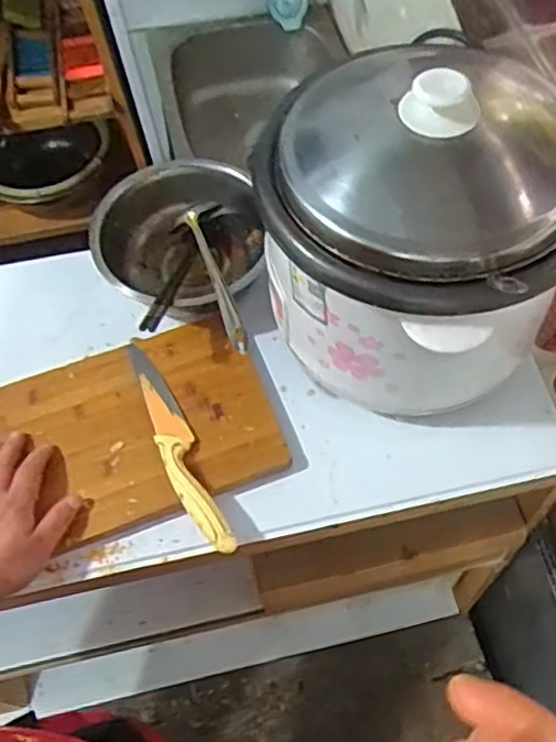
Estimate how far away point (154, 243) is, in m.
0.781
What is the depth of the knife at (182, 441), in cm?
72.7
